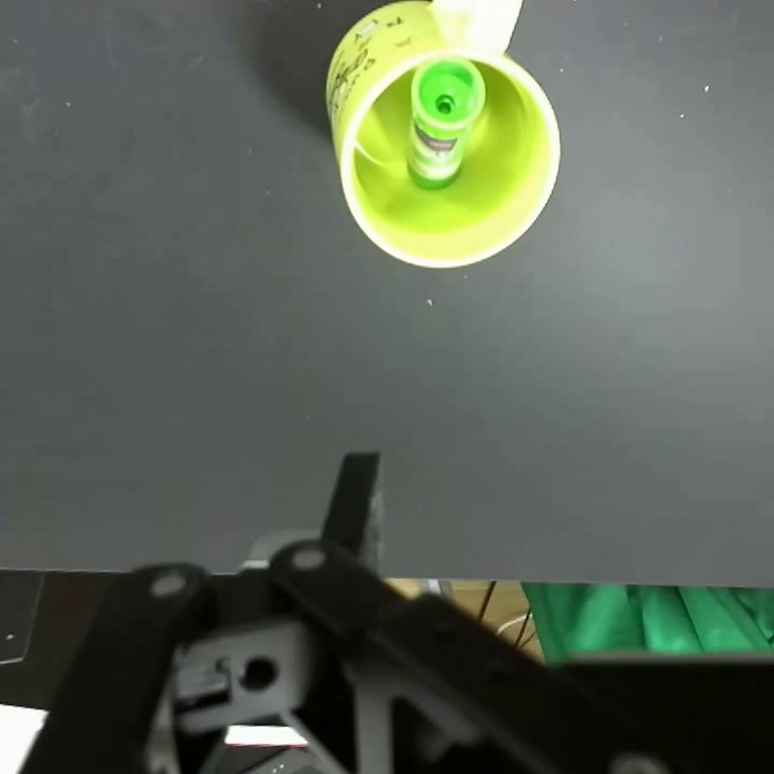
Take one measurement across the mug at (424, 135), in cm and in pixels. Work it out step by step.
True size ≈ 8.3 cm
Edges: (336, 154), (551, 109)
Size in the image = √((551 - 336)² + (154 - 109)²) = 220 px
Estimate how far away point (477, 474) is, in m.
0.538
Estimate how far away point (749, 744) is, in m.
0.083
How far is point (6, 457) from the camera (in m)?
0.455
